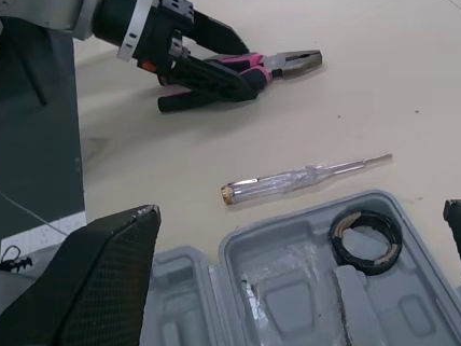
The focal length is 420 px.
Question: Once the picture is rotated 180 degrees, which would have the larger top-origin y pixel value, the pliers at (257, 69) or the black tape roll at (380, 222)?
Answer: The pliers.

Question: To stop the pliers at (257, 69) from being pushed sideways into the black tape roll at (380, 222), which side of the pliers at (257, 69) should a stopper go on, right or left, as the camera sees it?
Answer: Right.

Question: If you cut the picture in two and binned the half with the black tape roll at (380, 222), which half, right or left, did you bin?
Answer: Right.

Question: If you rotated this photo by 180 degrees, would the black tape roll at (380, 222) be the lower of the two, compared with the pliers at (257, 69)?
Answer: No.

